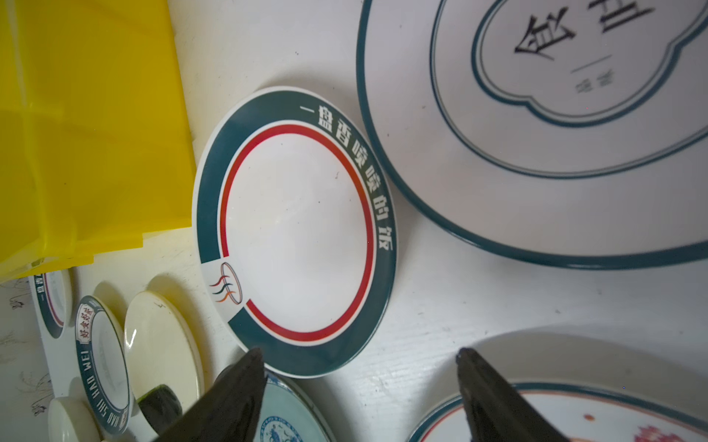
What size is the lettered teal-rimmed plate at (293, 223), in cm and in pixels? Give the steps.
Real span ≈ 17.6 cm
Edge pixels: (268, 88), (323, 374)
Span in the image = √((323 - 268)² + (374 - 88)²) = 291 px
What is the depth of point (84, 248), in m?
0.160
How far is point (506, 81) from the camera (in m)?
0.116
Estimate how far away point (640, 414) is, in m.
0.095
